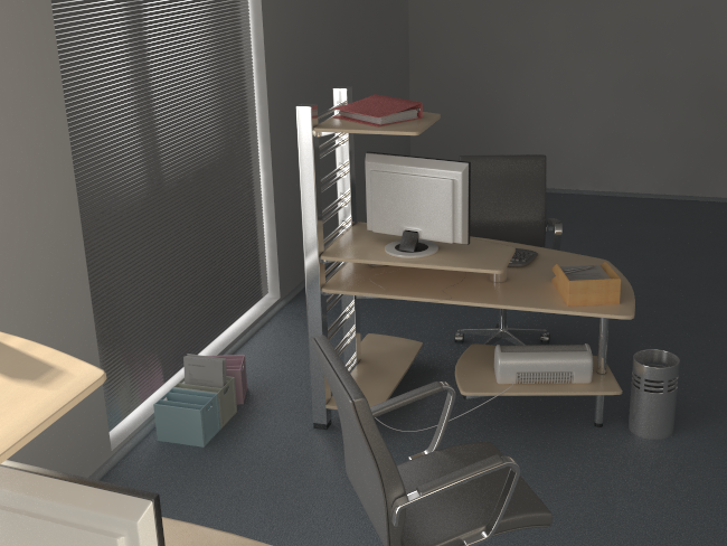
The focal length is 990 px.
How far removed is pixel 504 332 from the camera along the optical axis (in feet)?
18.2

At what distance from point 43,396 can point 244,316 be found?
416 cm

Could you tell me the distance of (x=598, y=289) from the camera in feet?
13.9

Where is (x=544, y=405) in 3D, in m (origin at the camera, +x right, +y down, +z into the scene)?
(0.91, 0.66, 4.96)

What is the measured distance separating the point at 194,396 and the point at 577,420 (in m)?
1.86

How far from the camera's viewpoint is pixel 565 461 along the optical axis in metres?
4.45

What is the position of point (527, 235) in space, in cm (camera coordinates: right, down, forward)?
(92, -21, 557)

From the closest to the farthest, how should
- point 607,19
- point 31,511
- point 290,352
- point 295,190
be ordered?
point 31,511 < point 290,352 < point 295,190 < point 607,19

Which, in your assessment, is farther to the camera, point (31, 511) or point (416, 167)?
point (416, 167)

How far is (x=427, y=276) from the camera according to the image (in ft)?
15.2

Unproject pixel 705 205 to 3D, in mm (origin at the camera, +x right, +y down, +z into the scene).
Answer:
(2835, -561, 8201)

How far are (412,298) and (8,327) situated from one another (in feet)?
5.53

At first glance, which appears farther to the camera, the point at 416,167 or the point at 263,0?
the point at 263,0

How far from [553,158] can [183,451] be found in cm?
505

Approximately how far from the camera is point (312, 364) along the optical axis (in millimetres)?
4693

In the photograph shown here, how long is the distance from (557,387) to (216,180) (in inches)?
87.6

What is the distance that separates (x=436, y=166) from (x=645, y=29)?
14.5 ft

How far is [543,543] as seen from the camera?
3.87 meters

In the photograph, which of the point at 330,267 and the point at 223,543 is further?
the point at 330,267

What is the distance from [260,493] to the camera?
14.0 feet

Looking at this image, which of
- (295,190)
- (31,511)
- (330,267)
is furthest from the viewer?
(295,190)

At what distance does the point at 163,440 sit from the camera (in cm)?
473

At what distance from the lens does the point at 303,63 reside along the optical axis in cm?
641
